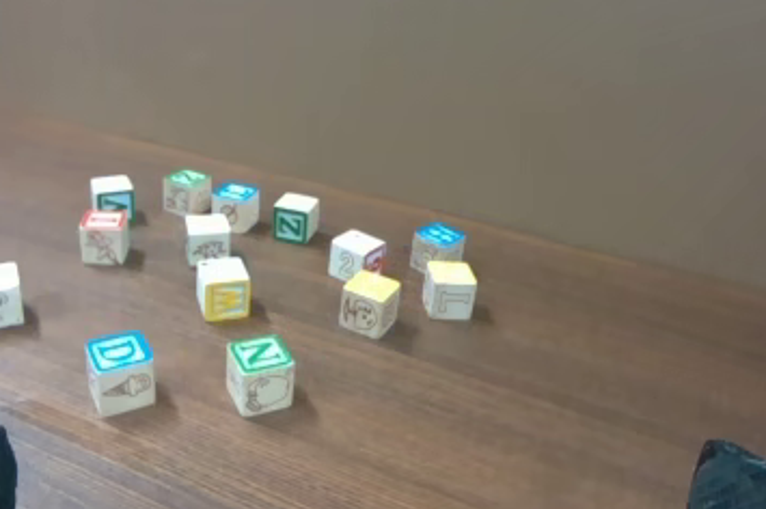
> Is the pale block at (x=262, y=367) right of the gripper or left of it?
Left
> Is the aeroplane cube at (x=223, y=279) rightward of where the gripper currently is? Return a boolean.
False
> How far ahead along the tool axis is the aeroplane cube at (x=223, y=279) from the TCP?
32.1 cm
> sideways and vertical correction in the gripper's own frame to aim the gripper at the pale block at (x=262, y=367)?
5.0 cm to the left, 15.7 cm down
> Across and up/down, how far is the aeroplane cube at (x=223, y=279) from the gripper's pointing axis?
8.6 cm to the left, 15.3 cm down
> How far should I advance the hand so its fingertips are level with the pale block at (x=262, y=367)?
23.3 cm
